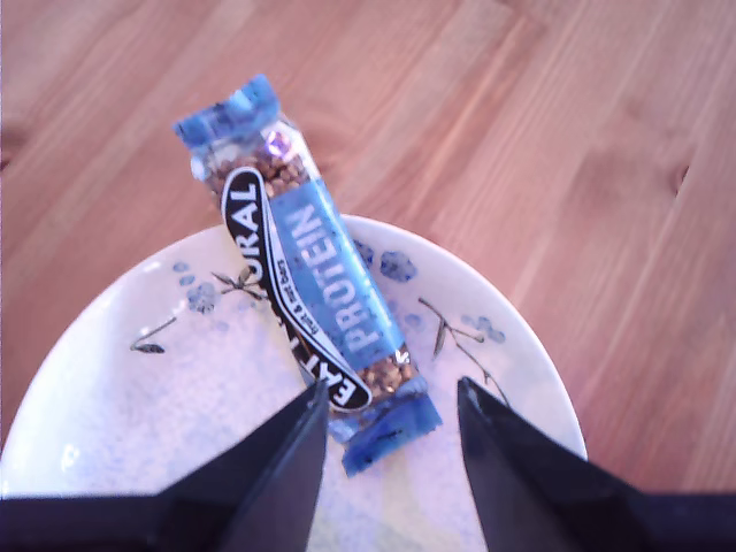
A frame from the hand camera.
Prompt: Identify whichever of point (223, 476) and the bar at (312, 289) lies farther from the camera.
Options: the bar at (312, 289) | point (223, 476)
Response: the bar at (312, 289)

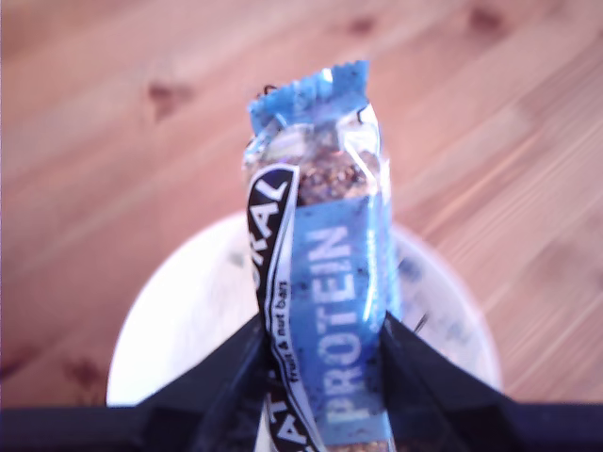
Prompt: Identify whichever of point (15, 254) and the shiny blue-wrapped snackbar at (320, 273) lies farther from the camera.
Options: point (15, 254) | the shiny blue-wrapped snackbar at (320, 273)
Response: point (15, 254)

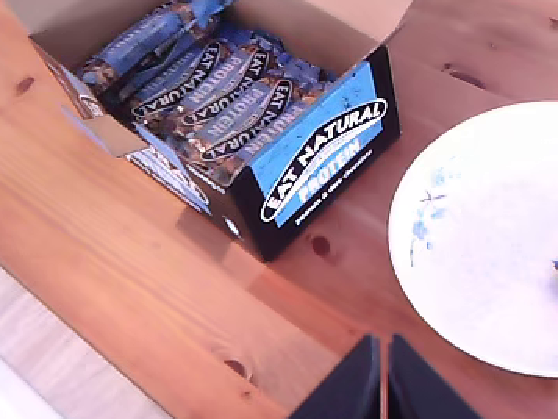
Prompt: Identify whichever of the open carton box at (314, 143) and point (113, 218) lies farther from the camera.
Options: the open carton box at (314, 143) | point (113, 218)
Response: point (113, 218)

